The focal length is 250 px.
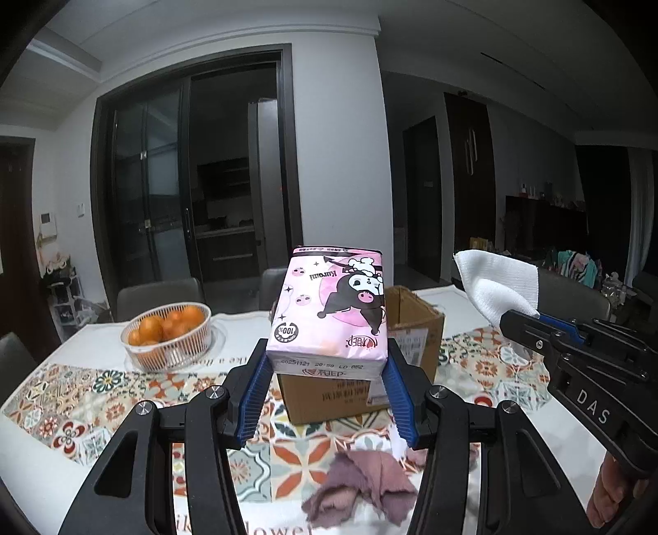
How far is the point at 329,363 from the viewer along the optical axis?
97 mm

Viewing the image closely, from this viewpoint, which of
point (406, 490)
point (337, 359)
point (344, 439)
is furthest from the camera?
point (344, 439)

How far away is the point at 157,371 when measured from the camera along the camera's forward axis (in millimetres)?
451

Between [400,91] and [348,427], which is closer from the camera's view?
[348,427]

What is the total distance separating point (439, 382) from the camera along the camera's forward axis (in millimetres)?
396

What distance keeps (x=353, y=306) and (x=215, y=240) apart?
11.600ft

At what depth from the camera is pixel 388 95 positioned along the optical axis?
2.40 m

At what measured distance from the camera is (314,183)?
4.754 ft

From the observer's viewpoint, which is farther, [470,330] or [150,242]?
[150,242]

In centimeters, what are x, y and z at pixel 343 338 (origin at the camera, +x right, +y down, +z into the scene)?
(0.7, 2.3, 9.9)

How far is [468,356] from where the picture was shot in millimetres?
451

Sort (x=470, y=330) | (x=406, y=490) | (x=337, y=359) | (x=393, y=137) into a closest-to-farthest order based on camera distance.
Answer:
(x=337, y=359), (x=406, y=490), (x=470, y=330), (x=393, y=137)

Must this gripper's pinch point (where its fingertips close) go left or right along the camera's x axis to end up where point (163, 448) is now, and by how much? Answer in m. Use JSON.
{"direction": "left", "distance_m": 0.052}

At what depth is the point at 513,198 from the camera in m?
2.31

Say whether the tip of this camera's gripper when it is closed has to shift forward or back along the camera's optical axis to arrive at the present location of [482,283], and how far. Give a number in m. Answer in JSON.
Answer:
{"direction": "forward", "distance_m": 0.020}

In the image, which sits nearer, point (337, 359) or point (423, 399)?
point (423, 399)

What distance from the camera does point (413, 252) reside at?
11.865 ft

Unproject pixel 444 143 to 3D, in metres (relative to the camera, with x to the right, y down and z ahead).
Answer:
(1.341, -1.545, 2.335)

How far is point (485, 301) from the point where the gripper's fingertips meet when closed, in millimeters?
111

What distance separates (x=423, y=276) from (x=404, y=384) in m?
3.45

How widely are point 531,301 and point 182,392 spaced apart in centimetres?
53.9

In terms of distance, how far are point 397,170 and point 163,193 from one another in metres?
3.17

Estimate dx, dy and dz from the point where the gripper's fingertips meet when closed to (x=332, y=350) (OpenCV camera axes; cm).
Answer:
(0.3, -0.8, -3.6)

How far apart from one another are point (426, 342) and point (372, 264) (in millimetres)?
246

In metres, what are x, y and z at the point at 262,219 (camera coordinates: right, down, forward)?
(-0.441, -0.424, 1.693)

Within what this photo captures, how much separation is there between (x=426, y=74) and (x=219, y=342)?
2789mm

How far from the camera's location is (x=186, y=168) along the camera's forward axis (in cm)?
136.6
